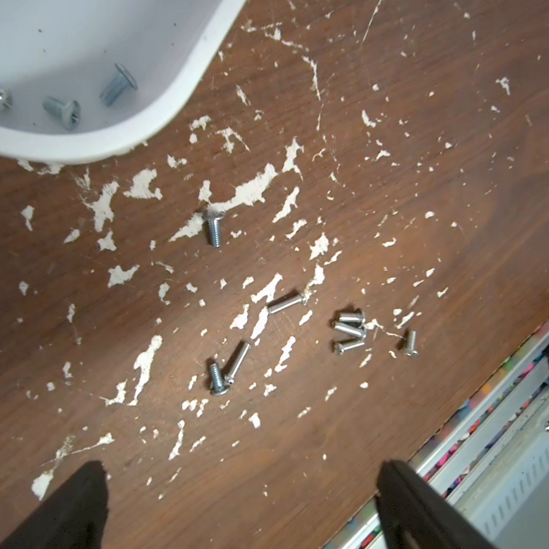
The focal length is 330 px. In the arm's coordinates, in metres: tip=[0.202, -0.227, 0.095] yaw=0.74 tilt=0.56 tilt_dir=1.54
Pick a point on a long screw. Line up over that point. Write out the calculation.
Long screw: pixel (233, 367)
Where the gripper would land: (174, 382)
Offset right in the picture ≈ 0.032 m
Offset up in the picture ≈ 0.005 m
Picture right, in the arm's axes = (cos(yaw), sin(yaw)) = (cos(0.74), sin(0.74)) = (0.738, 0.674)
Picture up, in the arm's axes = (-sin(yaw), cos(yaw)) = (-0.674, 0.738)
Move = offset right * picture right + offset up * picture up = 0.032 * (0.738, 0.674) + 0.005 * (-0.674, 0.738) = (0.020, 0.025) m
Target = tip + move = (0.202, -0.227) + (0.020, 0.025) = (0.222, -0.202) m
Distance to move = sqrt(0.020^2 + 0.025^2) = 0.032 m
Lined up already (within 0.02 m)? 0.032 >= 0.02, so no
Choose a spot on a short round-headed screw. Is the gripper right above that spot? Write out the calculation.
Short round-headed screw: pixel (66, 111)
Where the gripper would land: (174, 382)
Offset right in the picture ≈ -0.045 m
Offset up in the picture ≈ 0.115 m
Picture right, in the arm's axes = (cos(yaw), sin(yaw)) = (cos(0.74), sin(0.74)) = (0.738, 0.674)
Picture up, in the arm's axes = (-sin(yaw), cos(yaw)) = (-0.674, 0.738)
Move = offset right * picture right + offset up * picture up = -0.045 * (0.738, 0.674) + 0.115 * (-0.674, 0.738) = (-0.111, 0.055) m
Target = tip + move = (0.202, -0.227) + (-0.111, 0.055) = (0.091, -0.172) m
Distance to move = sqrt((-0.111)^2 + 0.055^2) = 0.124 m
Lined up (within 0.02 m)? 0.124 >= 0.02, so no
